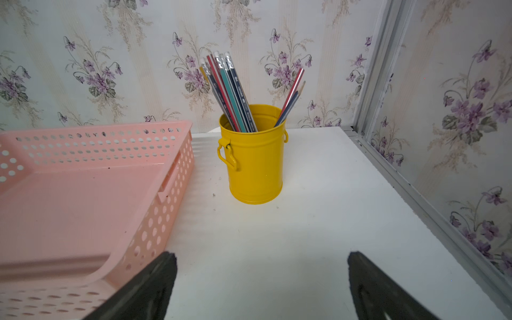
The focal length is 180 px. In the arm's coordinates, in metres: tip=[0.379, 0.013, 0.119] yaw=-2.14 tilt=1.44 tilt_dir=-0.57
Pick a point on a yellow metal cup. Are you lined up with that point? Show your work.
Yellow metal cup: pixel (254, 166)
Spot straight below the gripper: below the picture
Gap right in the picture ≈ -0.006 m
Gap up in the picture ≈ 0.146 m
Picture right, in the arm's axes = (cos(yaw), sin(yaw)) = (cos(-2.14), sin(-2.14)) = (-0.539, -0.842)
Picture up, in the arm's axes = (-sin(yaw), cos(yaw)) = (0.842, -0.539)
Move = gap right * picture right + gap up * picture up = -0.006 * (-0.539, -0.842) + 0.146 * (0.842, -0.539) = (0.126, -0.074) m
Goal = tip + move = (0.379, 0.013) + (0.126, -0.074) = (0.505, -0.061) m
Distance to move = sqrt(0.126^2 + (-0.074)^2) = 0.146 m
Lined up (within 0.02 m)? 0.146 >= 0.02, so no
